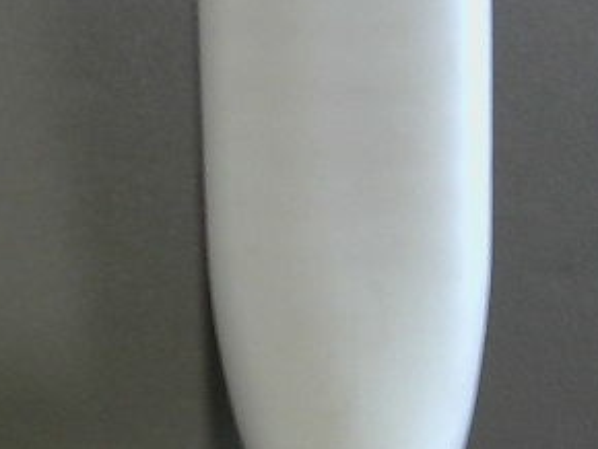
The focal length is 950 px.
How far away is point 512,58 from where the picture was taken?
7.43 inches

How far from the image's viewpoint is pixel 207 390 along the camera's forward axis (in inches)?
7.41

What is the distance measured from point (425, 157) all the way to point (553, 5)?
0.235ft

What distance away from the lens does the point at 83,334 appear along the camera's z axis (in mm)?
188

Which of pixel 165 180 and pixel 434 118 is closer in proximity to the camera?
pixel 434 118

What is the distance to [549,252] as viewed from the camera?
7.42 inches

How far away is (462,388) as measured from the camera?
13.6cm

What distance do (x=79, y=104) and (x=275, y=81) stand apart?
0.221ft

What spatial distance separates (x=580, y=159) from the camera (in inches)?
7.43

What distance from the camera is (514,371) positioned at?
0.188 m

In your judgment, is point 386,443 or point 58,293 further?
point 58,293

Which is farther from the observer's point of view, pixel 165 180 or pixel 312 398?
pixel 165 180

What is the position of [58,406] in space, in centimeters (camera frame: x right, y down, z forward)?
(-4.8, 3.6, 18.8)

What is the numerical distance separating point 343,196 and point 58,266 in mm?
79

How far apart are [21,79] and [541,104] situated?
10.3 cm

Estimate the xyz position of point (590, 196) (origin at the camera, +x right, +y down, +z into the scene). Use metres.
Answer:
(0.057, -0.005, 0.189)

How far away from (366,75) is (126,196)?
0.072 meters

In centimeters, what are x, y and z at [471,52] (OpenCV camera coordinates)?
(2.5, -2.5, 14.1)

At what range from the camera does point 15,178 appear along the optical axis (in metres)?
0.188

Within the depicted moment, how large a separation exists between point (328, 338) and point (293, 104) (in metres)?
0.033

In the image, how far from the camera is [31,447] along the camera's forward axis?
18.8 centimetres
